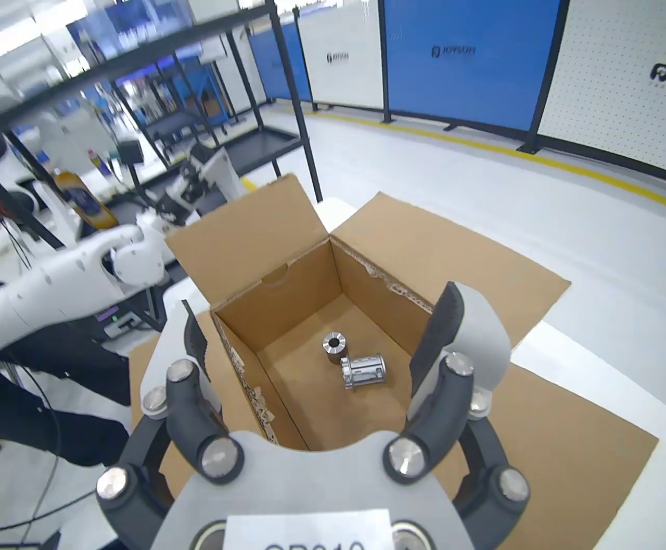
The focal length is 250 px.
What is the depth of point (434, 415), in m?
0.067
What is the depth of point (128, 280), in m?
0.428
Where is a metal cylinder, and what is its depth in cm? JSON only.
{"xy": [361, 371], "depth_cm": 39.3}
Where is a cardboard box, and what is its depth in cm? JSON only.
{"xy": [281, 283], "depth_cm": 43.5}
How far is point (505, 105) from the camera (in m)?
1.739
